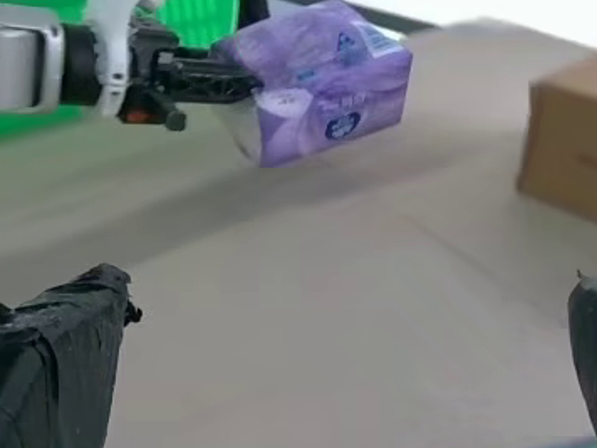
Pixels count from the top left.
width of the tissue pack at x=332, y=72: 0.110 meters
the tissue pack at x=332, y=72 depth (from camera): 0.438 meters
